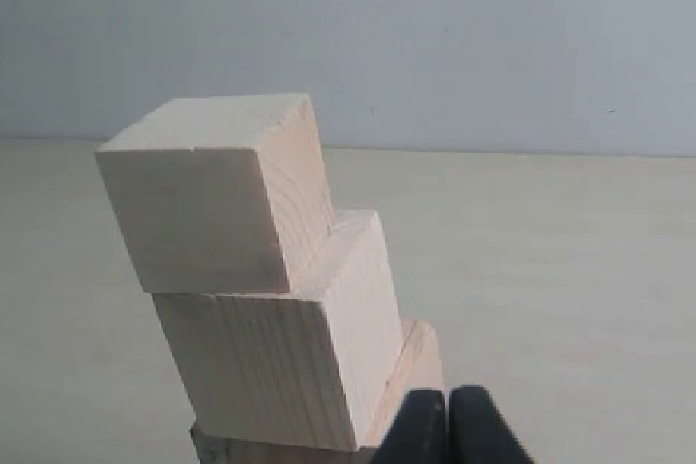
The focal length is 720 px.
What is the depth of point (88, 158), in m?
0.85
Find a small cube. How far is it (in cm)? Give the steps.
Position in the image: (277, 368)
Edge pixels: (187, 390), (397, 313)
Apparent size = √((397 - 187)² + (390 - 313)²) = 224 px
True size ≈ 6.3 cm
Depth = focal length · true size / apparent size = 720 · 6.3 / 224 = 20.2 cm
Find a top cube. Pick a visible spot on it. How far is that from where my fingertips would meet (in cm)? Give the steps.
Where the fingertips would meet: pixel (444, 444), depth ≈ 12.0 cm
Top cube: pixel (215, 181), depth ≈ 16.2 cm
Forward = object depth - fingertip depth = 16.2 - 12.0 = 4.2 cm
Right of the fingertips ≈ -5.1 cm
Down from the fingertips ≈ -4.7 cm
Straight-line distance = √(forward² + right² + down²) = √(4.2² + (-5.1)² + (-4.7)²) = 8.1 cm
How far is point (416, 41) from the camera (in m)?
0.67
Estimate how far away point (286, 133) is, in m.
0.17
